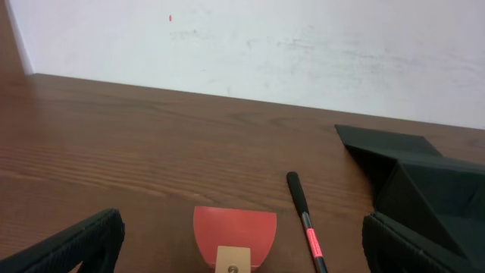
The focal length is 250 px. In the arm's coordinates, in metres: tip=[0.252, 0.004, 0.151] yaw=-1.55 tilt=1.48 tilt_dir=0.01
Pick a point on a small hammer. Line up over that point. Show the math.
Small hammer: pixel (305, 220)
Where the gripper would land: below the picture
Error right in the picture ≈ 0.092 m
Error up in the picture ≈ 0.141 m
Picture right, in the arm's axes = (cos(yaw), sin(yaw)) = (cos(-1.55), sin(-1.55)) = (0.021, -1.000)
Picture up, in the arm's axes = (-sin(yaw), cos(yaw)) = (1.000, 0.021)
Move = error right × picture right + error up × picture up = 0.092 × (0.021, -1.000) + 0.141 × (1.000, 0.021) = (0.143, -0.089) m
Target = tip + move = (0.252, 0.004) + (0.143, -0.089) = (0.395, -0.085) m
Length of the move = √(0.143² + (-0.089)²) = 0.168 m
Lined up to begin with (within 0.02 m)? 0.168 ≥ 0.02, so no
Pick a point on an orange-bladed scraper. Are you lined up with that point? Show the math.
Orange-bladed scraper: pixel (233, 235)
Where the gripper would land: below the picture
Error right in the picture ≈ 0.004 m
Error up in the picture ≈ 0.108 m
Picture right, in the arm's axes = (cos(yaw), sin(yaw)) = (cos(-1.55), sin(-1.55)) = (0.021, -1.000)
Picture up, in the arm's axes = (-sin(yaw), cos(yaw)) = (1.000, 0.021)
Move = error right × picture right + error up × picture up = 0.004 × (0.021, -1.000) + 0.108 × (1.000, 0.021) = (0.108, -0.002) m
Target = tip + move = (0.252, 0.004) + (0.108, -0.002) = (0.360, 0.002) m
Length of the move = √(0.108² + (-0.002)²) = 0.108 m
Lined up (within 0.02 m)? 0.108 ≥ 0.02, so no
